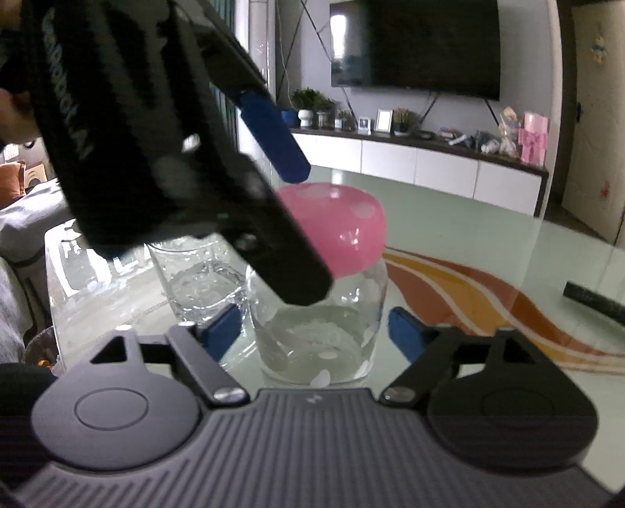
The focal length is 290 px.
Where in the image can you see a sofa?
(24, 219)

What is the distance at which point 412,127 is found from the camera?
1763 mm

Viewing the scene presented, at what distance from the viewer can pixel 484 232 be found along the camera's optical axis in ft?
1.259

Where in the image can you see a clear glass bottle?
(318, 332)

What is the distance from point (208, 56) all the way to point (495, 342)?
161mm

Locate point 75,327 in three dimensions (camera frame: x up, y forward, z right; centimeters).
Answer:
(-8.0, 20.7, -23.9)

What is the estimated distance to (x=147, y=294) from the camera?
266mm

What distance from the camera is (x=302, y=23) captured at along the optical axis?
192.9cm

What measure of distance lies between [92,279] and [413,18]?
202.3 centimetres

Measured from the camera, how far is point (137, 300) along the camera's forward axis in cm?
25.5

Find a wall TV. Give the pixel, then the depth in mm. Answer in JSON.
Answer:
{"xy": [414, 43], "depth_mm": 1415}

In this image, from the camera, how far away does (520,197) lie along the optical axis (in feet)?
3.915

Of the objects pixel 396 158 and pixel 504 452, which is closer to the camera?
pixel 504 452

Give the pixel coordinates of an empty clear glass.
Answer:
(195, 281)

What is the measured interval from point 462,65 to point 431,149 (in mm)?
580

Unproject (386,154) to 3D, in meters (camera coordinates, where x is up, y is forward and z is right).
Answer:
(0.573, 1.687, 0.437)

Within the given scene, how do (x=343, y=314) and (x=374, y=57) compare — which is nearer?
(x=343, y=314)

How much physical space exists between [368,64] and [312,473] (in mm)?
2145

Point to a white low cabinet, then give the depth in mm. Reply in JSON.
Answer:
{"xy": [430, 168], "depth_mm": 1519}

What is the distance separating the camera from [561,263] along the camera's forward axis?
11.75 inches

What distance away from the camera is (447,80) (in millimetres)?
1397

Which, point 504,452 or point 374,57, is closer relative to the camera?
point 504,452
